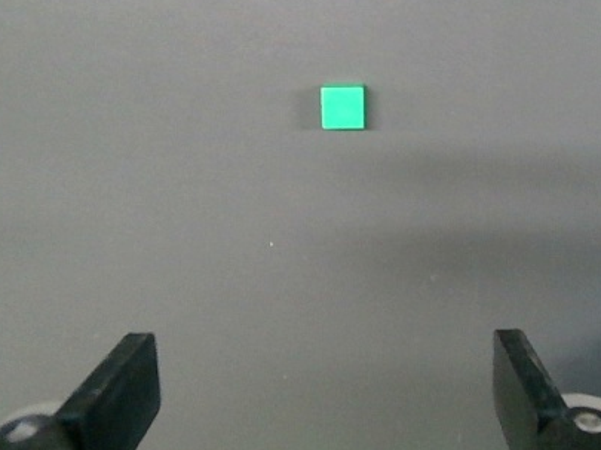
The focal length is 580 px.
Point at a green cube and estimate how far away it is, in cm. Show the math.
Pixel: (340, 100)
Edges: (321, 107), (364, 107)
Size in pixels = 364 - 321 = 43 px
True size: about 3.8 cm
Depth = focal length * true size / size in pixels = 580 * 3.8 / 43 = 51.3 cm
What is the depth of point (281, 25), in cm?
51.0
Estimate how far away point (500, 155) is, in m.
0.531
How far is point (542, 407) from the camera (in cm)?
11.4
